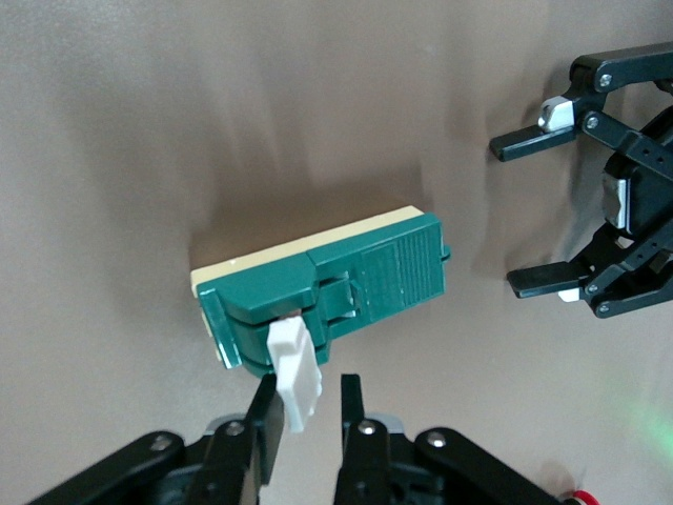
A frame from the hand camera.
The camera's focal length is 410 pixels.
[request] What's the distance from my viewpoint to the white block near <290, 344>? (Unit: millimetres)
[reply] 152 mm
